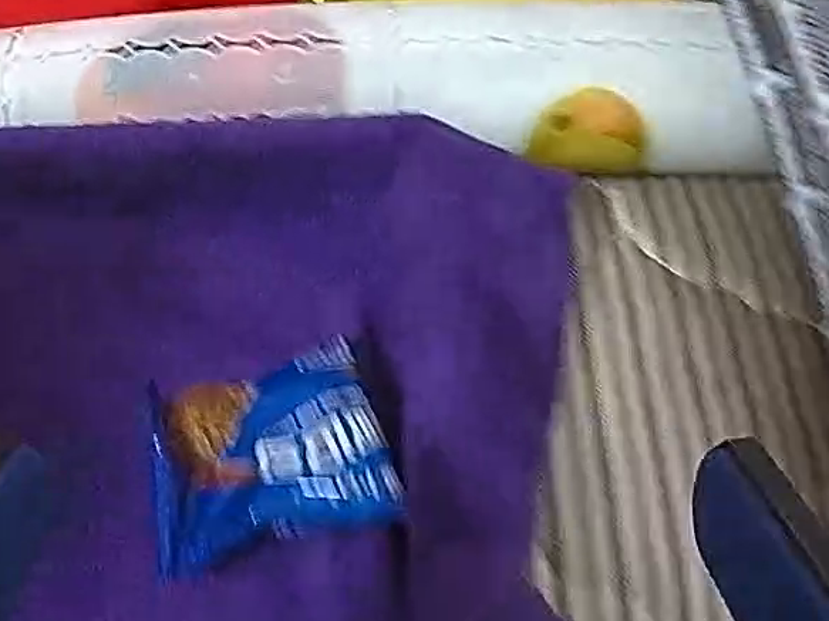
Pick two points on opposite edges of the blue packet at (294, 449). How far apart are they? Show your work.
Real size ~ 5.8 cm
Endpoints: (153, 485), (381, 428)
Apparent size = sqrt((381 - 153)**2 + (485 - 428)**2) = 235 px
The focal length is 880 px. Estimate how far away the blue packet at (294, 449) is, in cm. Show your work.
Distance = focal length * real size / apparent size = 880 * 5.8 / 235 = 21.7 cm
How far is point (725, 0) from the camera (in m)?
0.28
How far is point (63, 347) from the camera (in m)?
0.24
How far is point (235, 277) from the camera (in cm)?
25.5
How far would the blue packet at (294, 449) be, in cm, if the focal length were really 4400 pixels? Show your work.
Distance = focal length * real size / apparent size = 4400 * 5.8 / 235 = 108.6 cm
